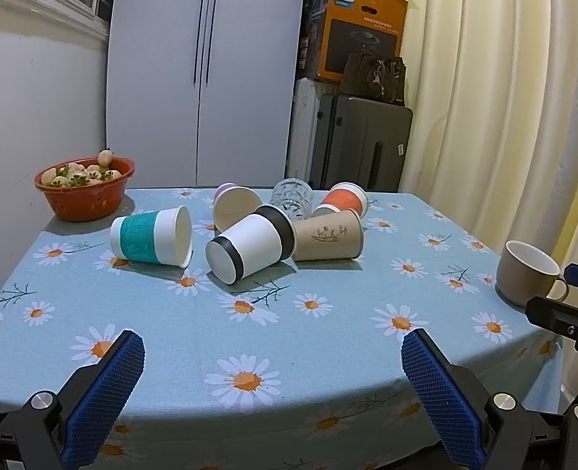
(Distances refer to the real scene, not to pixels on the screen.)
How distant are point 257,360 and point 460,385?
223 mm

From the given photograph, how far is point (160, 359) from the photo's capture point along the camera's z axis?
0.252 meters

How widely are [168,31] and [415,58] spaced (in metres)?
1.233

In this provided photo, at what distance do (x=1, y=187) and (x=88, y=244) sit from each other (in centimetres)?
50.8

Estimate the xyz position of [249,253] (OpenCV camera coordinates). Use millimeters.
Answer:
(-43, 20, 356)

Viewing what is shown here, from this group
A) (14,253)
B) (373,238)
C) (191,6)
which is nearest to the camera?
(373,238)

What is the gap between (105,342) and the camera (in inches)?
10.03

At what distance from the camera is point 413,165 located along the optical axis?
4.602ft

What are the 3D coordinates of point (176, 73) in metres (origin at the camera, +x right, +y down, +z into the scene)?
(-0.574, -0.840, 1.457)

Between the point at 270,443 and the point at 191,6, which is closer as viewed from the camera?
the point at 270,443

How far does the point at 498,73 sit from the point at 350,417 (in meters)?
1.244

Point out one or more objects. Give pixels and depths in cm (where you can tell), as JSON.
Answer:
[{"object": "pink-rimmed cup", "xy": [235, 206], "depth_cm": 46.1}, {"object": "brown cup", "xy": [329, 236], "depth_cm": 41.4}, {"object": "orange cup", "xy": [342, 201], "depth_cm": 50.7}, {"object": "clear glass", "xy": [292, 196]}, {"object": "beige mug", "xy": [528, 273], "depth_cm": 35.3}, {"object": "black-banded white cup", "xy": [250, 248], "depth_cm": 35.8}]

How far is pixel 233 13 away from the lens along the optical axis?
1385mm

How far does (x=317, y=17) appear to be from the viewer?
136.3 centimetres

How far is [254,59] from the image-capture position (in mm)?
1533

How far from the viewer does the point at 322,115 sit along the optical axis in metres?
1.481

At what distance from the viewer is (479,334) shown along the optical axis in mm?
326

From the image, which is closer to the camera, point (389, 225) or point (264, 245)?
point (264, 245)
